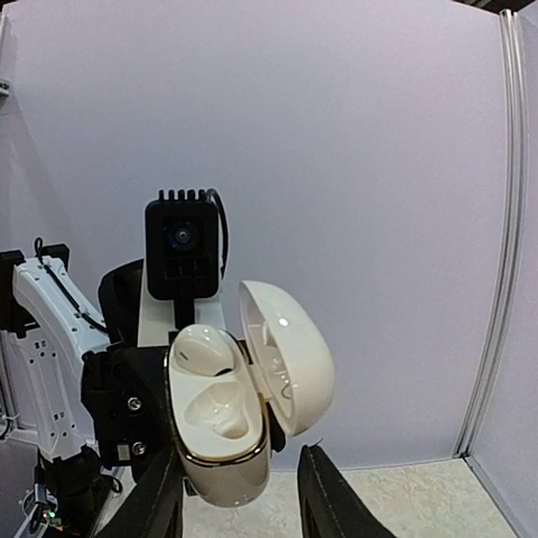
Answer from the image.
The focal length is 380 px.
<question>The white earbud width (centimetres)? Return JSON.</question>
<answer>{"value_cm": 1.8}</answer>
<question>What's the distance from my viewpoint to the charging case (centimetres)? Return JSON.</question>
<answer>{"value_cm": 8.4}</answer>
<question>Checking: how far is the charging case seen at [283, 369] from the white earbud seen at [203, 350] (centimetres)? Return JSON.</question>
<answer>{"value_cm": 2.5}</answer>
